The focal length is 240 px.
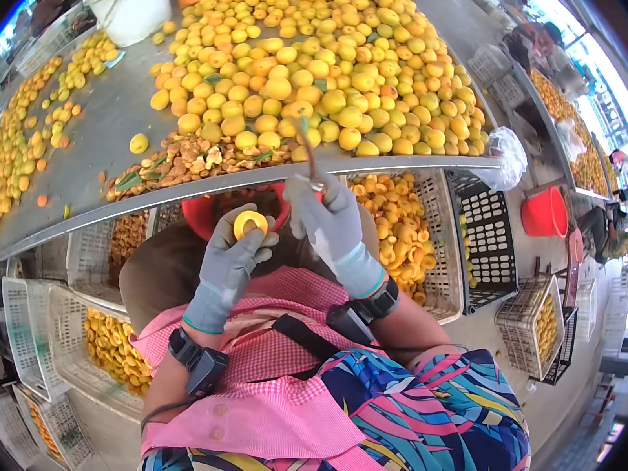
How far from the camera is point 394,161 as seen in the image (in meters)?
0.433

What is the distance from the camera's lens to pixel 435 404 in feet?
0.568

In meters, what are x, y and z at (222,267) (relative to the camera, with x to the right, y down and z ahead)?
(-0.111, 0.039, 0.278)

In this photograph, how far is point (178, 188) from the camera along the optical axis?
1.223 ft

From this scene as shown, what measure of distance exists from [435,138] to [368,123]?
0.504 feet

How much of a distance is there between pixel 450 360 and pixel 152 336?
46.4cm

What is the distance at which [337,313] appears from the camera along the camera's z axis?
27.6 cm

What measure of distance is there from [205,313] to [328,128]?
0.391 metres

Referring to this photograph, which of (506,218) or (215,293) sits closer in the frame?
(215,293)

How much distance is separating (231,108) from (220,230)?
270mm

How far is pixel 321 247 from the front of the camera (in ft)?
0.805

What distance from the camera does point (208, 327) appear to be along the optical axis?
10.25 inches

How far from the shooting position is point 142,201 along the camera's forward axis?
365mm

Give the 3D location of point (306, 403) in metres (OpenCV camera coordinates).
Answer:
(-0.006, 0.170, 0.202)

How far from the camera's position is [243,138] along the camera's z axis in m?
0.417

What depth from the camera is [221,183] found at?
384mm

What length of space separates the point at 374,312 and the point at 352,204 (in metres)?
0.132

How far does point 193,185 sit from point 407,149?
42.6 centimetres

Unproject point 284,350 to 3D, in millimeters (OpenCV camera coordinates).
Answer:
(-40, 157, 304)
